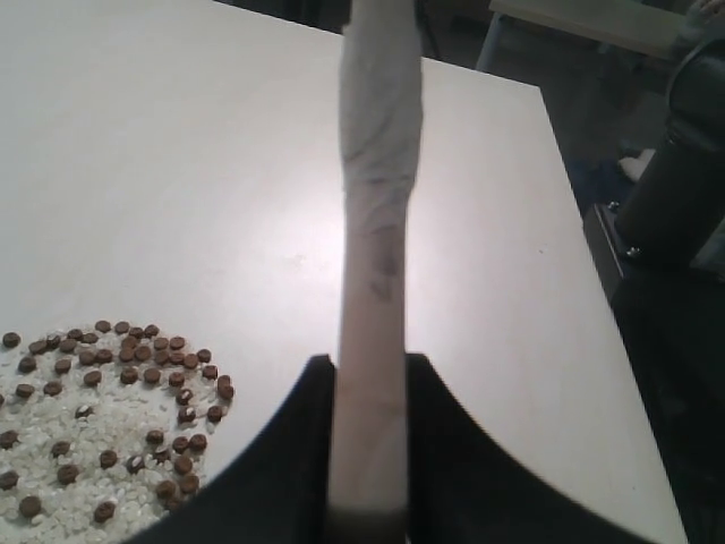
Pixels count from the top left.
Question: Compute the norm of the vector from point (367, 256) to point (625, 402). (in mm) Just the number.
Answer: 308

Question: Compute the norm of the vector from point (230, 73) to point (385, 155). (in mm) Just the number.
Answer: 563

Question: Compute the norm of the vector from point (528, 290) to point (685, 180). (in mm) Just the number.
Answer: 134

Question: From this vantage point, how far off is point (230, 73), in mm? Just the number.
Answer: 621

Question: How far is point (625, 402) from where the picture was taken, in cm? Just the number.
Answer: 34.3

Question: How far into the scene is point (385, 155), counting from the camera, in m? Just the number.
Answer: 0.106

